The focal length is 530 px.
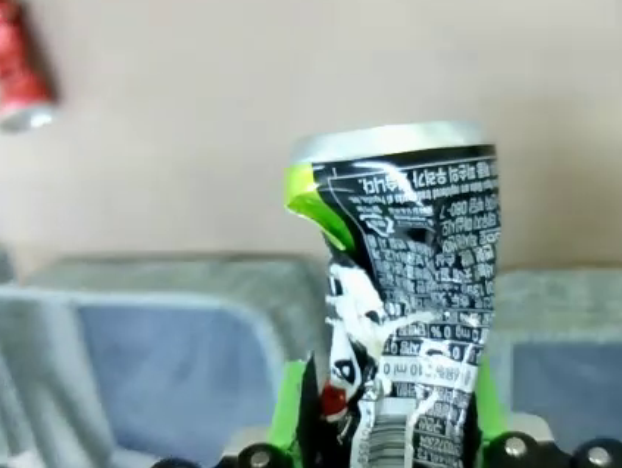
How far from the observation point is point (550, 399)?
296mm

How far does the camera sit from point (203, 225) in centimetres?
38.3

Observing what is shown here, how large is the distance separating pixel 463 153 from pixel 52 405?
1.559ft

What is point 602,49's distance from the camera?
24.9 centimetres

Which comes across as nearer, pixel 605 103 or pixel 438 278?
pixel 438 278

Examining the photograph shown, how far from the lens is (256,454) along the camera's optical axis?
4.24 inches

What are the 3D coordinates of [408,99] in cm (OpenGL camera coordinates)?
(5.5, 7.8, -30.2)

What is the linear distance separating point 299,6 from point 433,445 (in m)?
0.28

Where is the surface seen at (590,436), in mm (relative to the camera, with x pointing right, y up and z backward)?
(174, -127, -289)

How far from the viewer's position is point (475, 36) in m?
0.28

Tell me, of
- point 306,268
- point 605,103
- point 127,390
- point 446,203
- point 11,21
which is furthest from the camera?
point 127,390

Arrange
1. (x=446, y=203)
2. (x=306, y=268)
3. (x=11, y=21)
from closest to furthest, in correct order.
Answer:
(x=446, y=203) → (x=306, y=268) → (x=11, y=21)

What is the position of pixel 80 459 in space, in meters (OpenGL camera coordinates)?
(-0.227, -0.213, -0.456)

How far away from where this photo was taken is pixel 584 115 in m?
0.26

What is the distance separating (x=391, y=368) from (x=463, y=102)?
21.7 cm

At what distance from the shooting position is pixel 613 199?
26.5 centimetres

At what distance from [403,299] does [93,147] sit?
0.37 m

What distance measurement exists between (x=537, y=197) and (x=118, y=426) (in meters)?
0.42

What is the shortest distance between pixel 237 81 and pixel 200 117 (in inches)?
1.51

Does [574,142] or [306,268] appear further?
[306,268]

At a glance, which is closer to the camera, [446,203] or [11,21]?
[446,203]

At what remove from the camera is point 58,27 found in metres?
0.40

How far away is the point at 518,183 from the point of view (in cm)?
28.7
